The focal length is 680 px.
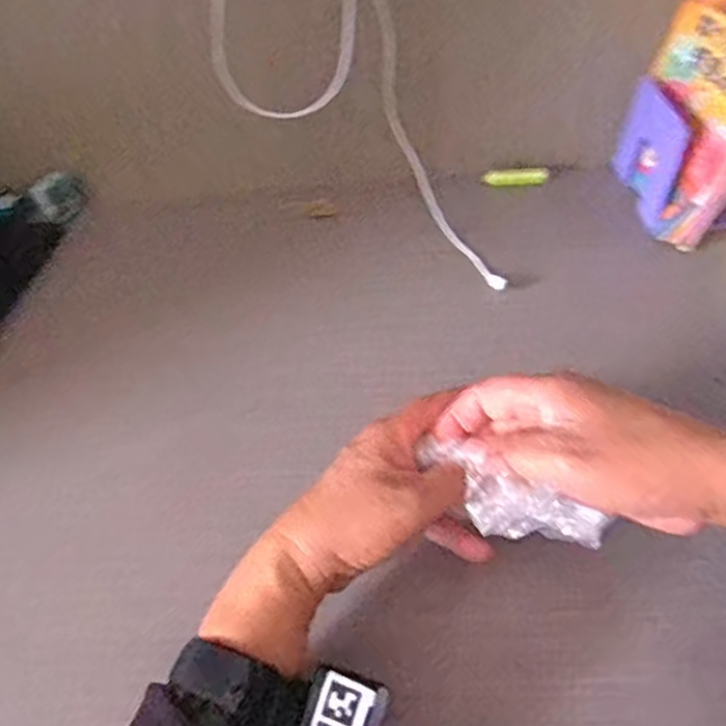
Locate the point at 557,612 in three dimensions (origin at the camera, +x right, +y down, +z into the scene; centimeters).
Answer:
(11.0, 14.2, 40.6)

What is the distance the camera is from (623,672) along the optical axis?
0.390m

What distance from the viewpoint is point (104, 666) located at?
394 millimetres

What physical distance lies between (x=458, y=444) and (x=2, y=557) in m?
0.312

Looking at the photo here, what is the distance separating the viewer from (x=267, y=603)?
332 mm

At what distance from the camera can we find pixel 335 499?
357mm

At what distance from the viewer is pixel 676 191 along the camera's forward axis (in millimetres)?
623

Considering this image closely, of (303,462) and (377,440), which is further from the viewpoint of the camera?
(303,462)

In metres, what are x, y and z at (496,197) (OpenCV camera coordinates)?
(0.134, -0.168, 0.699)

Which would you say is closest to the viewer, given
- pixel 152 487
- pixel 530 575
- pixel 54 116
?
pixel 530 575

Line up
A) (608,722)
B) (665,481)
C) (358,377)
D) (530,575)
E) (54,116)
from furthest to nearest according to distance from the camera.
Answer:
(54,116) → (358,377) → (530,575) → (608,722) → (665,481)

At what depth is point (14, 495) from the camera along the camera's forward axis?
0.477 metres

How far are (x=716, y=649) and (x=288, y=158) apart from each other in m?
0.517

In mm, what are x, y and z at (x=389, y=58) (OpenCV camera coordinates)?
(24, -281, 624)

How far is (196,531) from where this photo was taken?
45.9cm

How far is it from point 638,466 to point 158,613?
11.31 inches

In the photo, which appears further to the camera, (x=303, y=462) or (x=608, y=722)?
(x=303, y=462)

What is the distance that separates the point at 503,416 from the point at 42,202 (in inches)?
22.59

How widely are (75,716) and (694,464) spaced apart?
0.343 metres

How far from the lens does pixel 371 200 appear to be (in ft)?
2.183

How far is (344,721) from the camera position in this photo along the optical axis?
31.6cm

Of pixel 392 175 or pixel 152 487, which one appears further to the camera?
pixel 392 175

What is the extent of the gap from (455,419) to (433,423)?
1.3 cm
